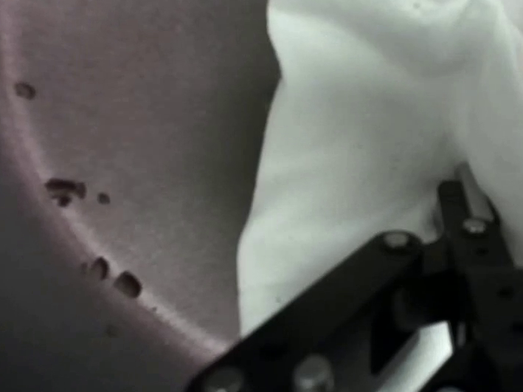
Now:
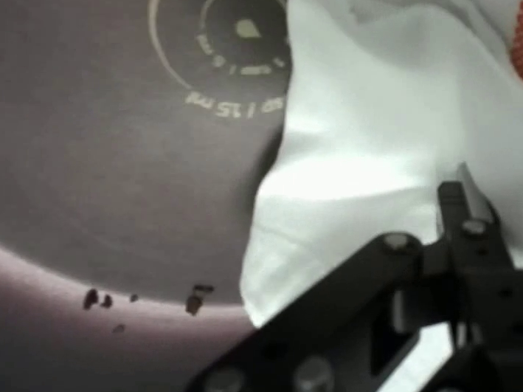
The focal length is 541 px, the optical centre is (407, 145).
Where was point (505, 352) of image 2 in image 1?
on the gripper
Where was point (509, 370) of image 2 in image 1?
on the gripper
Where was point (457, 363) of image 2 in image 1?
on the gripper
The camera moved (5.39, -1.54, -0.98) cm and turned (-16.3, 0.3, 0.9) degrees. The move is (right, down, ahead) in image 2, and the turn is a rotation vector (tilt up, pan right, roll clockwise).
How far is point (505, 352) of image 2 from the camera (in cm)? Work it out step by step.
Same point in image 1: it moves with the camera, so can't triangulate
Depth by eye ≈ 8.2 cm
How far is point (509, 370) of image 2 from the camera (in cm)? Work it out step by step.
Same point in image 1: it moves with the camera, so can't triangulate
Depth by eye ≈ 7.8 cm
